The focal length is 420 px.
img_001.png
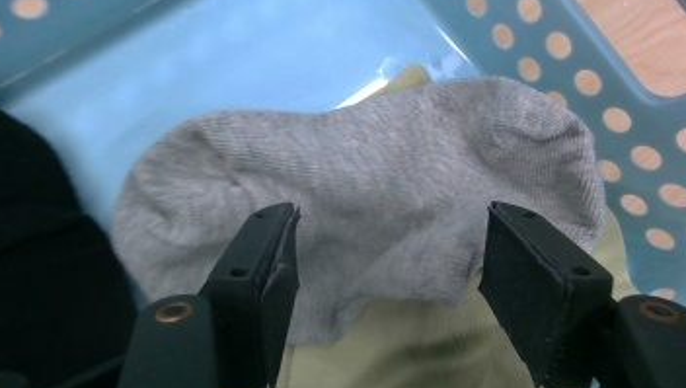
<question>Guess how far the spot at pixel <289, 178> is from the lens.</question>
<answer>121 mm</answer>
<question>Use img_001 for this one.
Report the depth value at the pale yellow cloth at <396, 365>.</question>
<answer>134 mm</answer>
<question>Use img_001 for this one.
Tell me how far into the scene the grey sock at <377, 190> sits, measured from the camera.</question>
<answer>126 mm</answer>
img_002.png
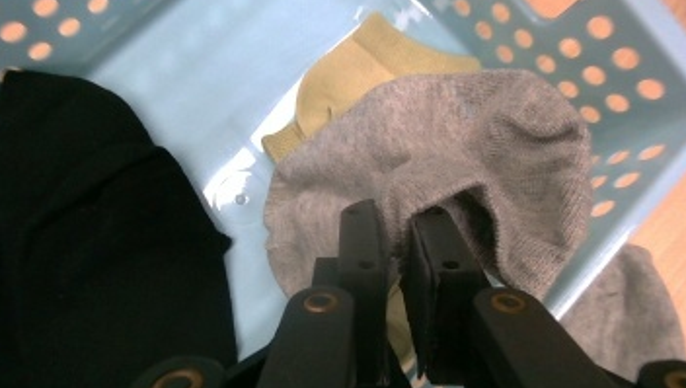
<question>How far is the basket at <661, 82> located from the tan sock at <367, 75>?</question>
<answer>119 mm</answer>
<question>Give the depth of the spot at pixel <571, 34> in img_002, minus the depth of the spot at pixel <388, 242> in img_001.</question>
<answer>38 mm</answer>
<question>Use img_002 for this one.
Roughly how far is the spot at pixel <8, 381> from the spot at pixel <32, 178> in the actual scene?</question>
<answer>84 mm</answer>
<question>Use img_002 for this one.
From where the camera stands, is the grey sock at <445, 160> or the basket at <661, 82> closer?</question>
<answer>the grey sock</answer>
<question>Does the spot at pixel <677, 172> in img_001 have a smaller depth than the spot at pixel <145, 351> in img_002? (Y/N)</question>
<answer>Y</answer>
